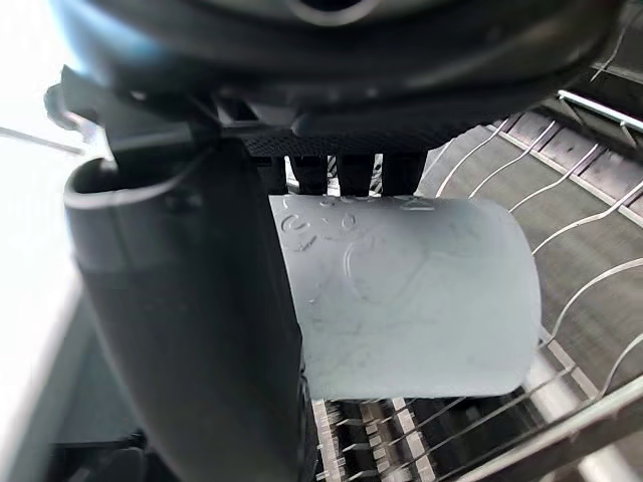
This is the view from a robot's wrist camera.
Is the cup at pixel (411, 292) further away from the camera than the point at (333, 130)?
Yes
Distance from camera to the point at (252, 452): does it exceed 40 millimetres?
Yes
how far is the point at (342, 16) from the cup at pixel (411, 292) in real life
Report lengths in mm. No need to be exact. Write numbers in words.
Sixty-eight millimetres
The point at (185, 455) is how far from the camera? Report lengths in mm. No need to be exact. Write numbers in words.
Fifty-six millimetres
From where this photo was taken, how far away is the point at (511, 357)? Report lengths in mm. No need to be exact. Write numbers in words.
Eighty-eight millimetres
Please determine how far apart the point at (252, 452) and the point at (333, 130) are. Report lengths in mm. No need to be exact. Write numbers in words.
Sixty-seven millimetres
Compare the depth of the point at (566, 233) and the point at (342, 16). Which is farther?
The point at (566, 233)
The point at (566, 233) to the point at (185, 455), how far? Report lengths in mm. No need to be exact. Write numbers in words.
Two hundred ninety-one millimetres
